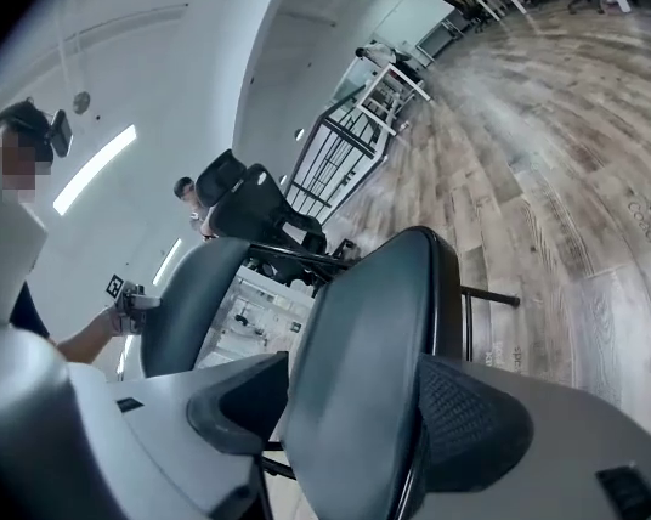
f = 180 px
What distance is the spot at <436, 170> from the camera at?
(A) 0.453 meters
(B) 0.957 meters
Answer: B
How far is the spot at <214, 119> away from the spot at <218, 135>?
(A) 0.297 meters
(B) 0.417 meters
(C) 0.586 meters
Answer: A
Guess how far the spot at <497, 348> is from the lens.
(A) 0.319 meters
(B) 0.735 meters
(C) 1.115 meters
(D) 0.484 meters
Answer: A
Pick the nearer of the spot at <509, 182> and the spot at <218, 135>.
(A) the spot at <509, 182>
(B) the spot at <218, 135>
Answer: A
Depth-wise, the spot at <214, 119> or the spot at <501, 212>: which comes first?
(A) the spot at <501, 212>
(B) the spot at <214, 119>
Answer: A
the depth at the spot at <288, 236>?
(A) 1.161 meters
(B) 0.553 meters
(C) 2.435 meters
(D) 0.264 meters
Answer: A
Calculate the distance from the spot at <501, 212> to the spot at <436, 170>.
(A) 2.709 meters
(B) 5.599 meters
(C) 1.311 meters
(D) 0.634 meters
Answer: D
